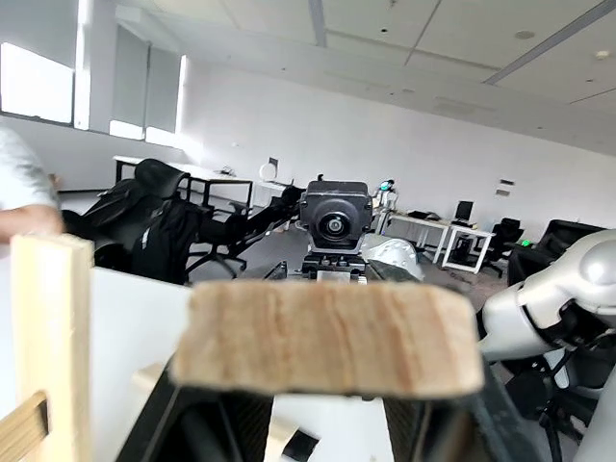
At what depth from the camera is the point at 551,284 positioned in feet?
1.035

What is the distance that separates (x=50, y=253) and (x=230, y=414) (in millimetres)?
179

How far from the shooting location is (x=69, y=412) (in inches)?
7.03

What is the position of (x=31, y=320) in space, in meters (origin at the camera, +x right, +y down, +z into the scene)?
(-0.171, 0.043, 0.173)

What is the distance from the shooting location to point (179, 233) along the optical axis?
119.1 centimetres

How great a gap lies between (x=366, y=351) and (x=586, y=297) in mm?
351

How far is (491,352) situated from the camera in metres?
0.350

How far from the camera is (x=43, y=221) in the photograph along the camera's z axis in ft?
2.479

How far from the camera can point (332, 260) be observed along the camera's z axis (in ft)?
0.640

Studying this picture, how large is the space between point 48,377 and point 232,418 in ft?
0.627

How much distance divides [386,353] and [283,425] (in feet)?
1.186

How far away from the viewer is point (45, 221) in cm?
75.9

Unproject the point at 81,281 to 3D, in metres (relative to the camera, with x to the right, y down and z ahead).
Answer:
(-0.145, 0.020, 0.180)

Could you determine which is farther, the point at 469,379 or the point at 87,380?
the point at 87,380

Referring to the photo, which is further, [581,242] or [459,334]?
[581,242]

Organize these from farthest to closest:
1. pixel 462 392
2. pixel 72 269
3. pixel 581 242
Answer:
1. pixel 581 242
2. pixel 72 269
3. pixel 462 392

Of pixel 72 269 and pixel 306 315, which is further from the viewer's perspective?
pixel 72 269

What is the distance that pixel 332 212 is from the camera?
174 millimetres

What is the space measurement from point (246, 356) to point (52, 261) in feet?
0.605

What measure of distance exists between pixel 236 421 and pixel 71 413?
190 millimetres

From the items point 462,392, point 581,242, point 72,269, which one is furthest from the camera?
point 581,242

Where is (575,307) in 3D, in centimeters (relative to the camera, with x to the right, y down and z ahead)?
(27.1, 6.1, 30.5)

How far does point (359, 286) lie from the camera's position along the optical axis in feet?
0.201
